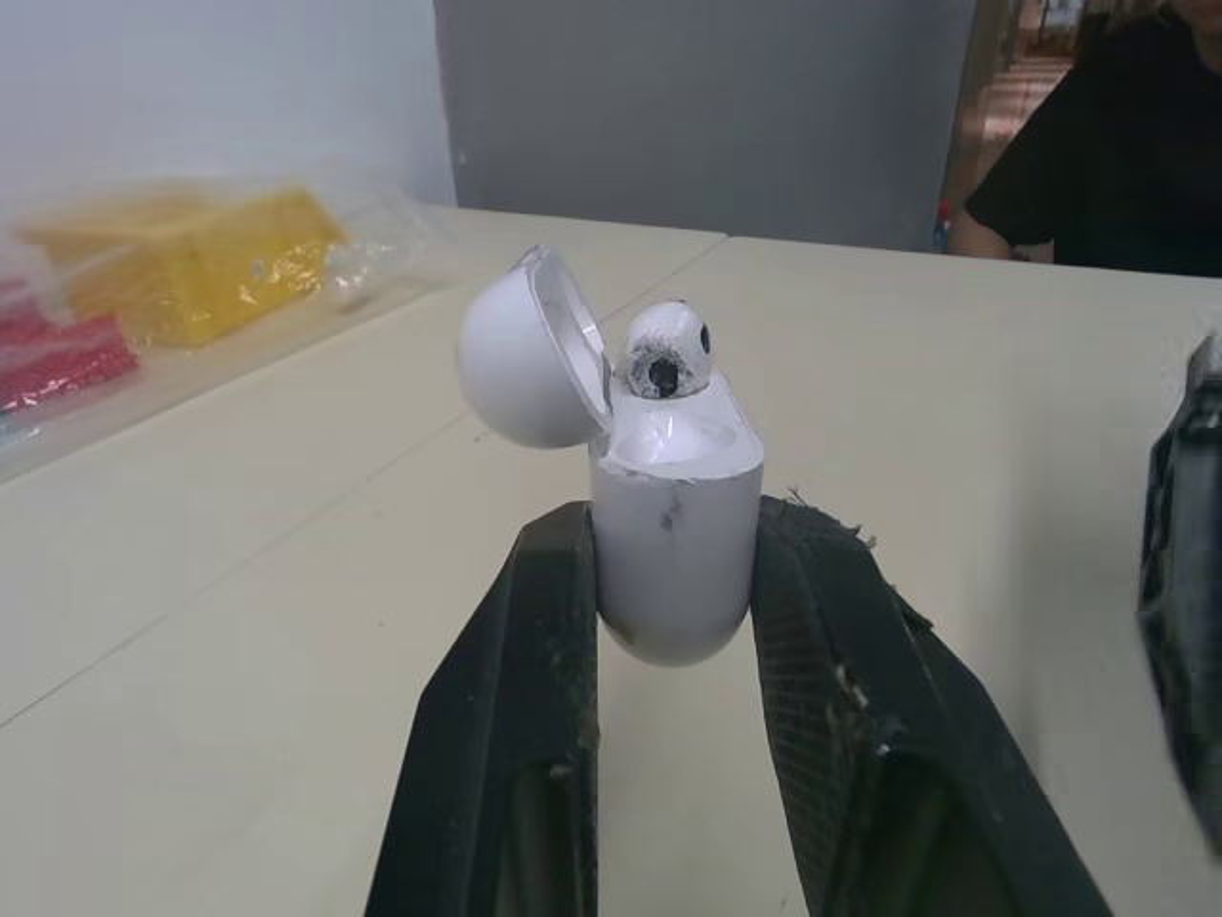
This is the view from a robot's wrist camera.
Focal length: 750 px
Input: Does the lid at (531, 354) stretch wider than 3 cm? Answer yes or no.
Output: no
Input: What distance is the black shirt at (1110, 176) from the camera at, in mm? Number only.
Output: 889
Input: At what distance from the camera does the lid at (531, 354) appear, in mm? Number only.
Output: 78
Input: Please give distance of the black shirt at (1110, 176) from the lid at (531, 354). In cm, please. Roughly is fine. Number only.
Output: 106
